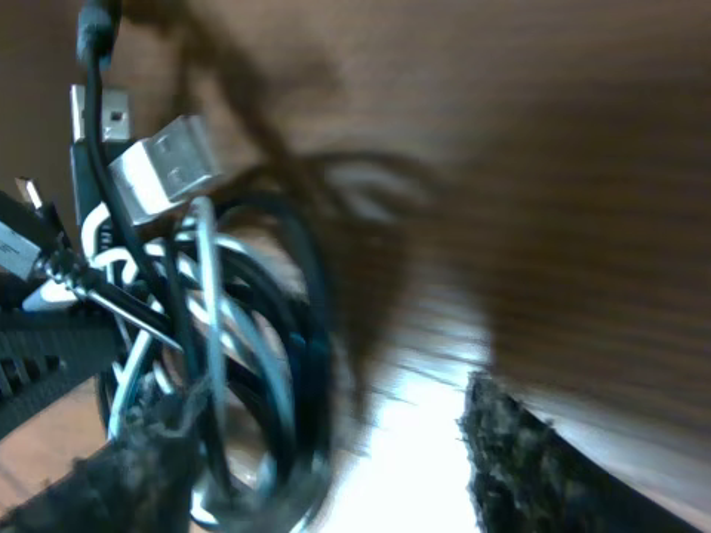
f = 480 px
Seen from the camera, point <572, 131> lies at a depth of 91 mm.
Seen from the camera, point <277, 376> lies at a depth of 109 mm.
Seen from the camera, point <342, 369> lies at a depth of 120 mm.
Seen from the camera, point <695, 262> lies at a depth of 88 mm.
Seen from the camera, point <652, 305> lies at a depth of 92 mm.
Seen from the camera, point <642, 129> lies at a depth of 87 mm.
